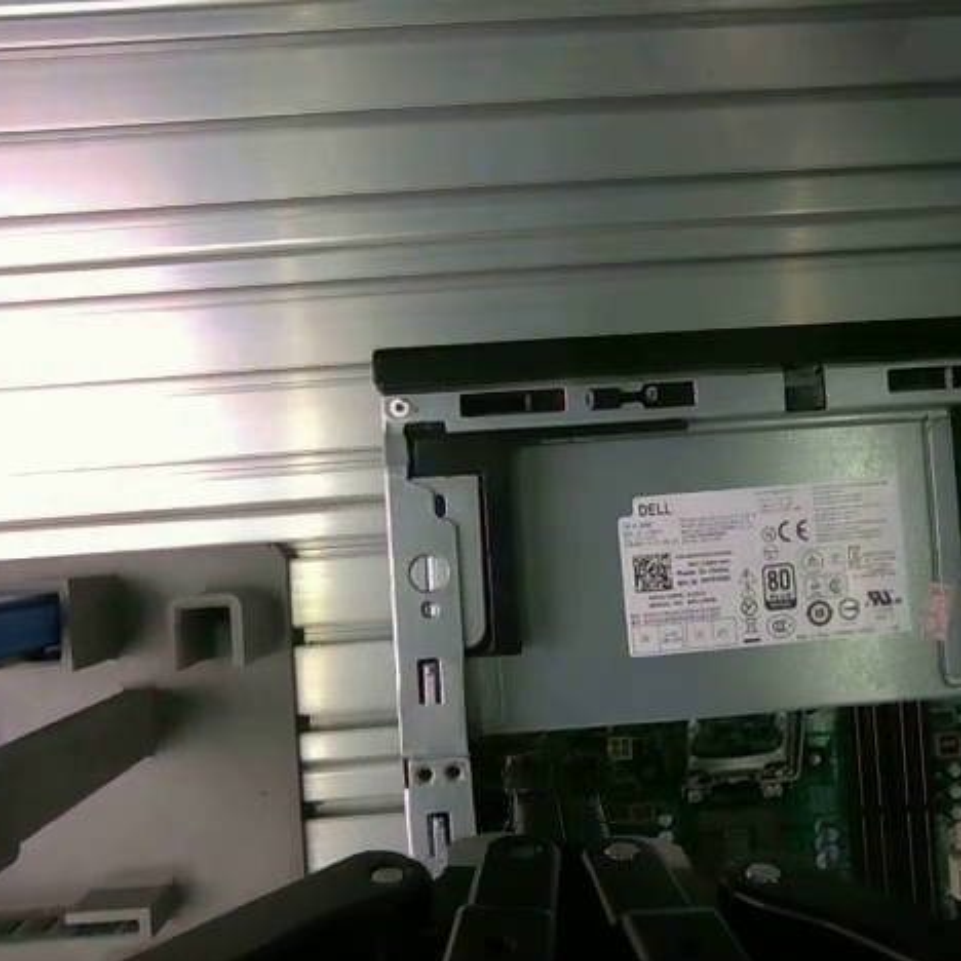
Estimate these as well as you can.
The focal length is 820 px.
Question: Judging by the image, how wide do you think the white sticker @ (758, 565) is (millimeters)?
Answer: About 42 millimeters.

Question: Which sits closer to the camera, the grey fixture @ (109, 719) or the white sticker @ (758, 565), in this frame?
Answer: The white sticker.

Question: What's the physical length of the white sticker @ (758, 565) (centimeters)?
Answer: About 7.7 centimeters.

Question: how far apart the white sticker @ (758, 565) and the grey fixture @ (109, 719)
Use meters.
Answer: About 0.256 meters.

